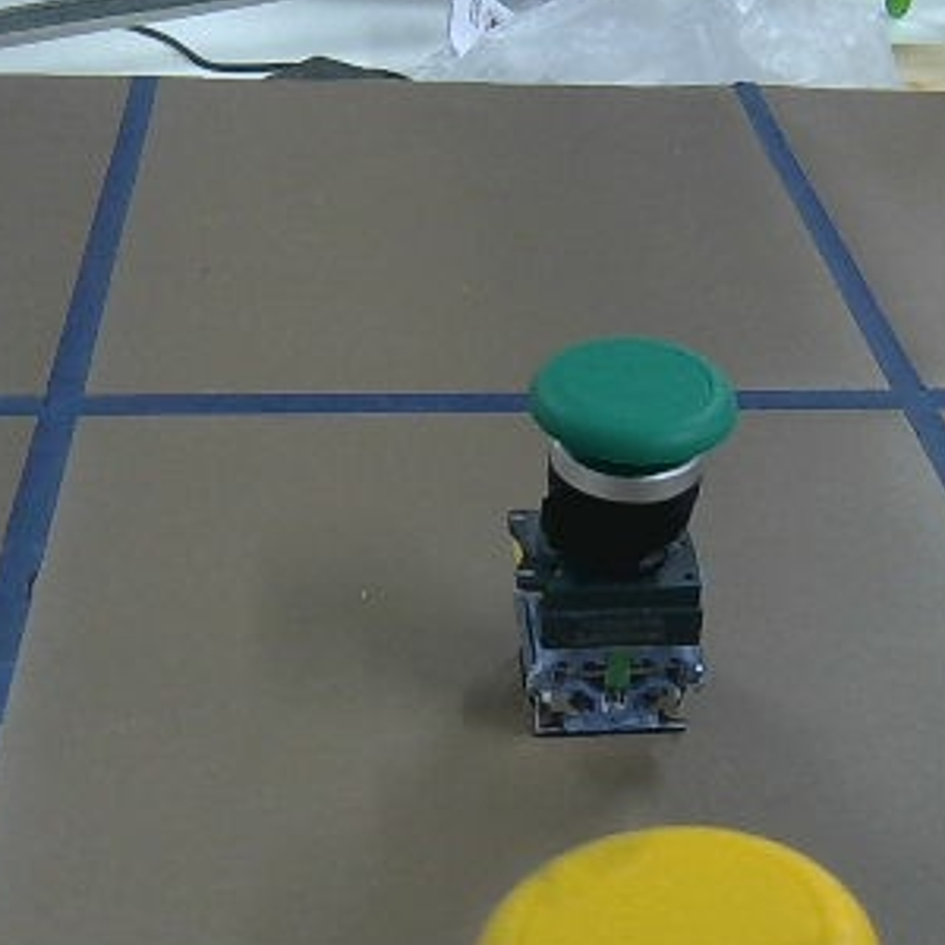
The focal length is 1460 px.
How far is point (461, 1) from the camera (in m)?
0.749
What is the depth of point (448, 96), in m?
0.575
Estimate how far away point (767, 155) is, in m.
0.549
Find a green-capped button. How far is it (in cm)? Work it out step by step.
Location: (631, 401)
Edges: (530, 404), (735, 404)
Apparent span = 735 - 530 = 205 px
Physical span ≈ 3.8 cm
Depth = focal length · physical span / apparent span = 1460 · 3.8 / 205 = 27.1 cm
